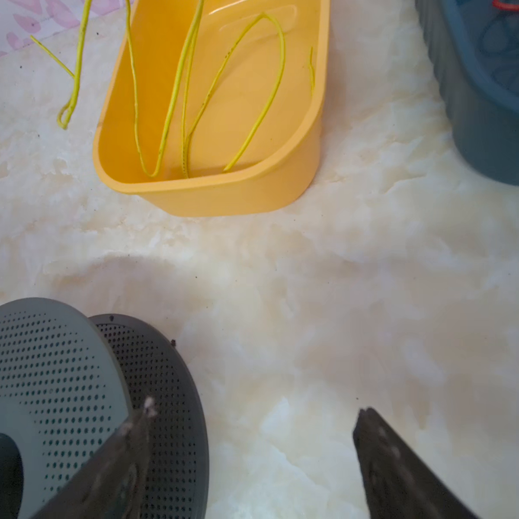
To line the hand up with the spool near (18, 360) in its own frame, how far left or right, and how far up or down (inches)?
5.4 in to the left, 1.5 in down
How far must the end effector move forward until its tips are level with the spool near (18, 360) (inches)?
2.7 in
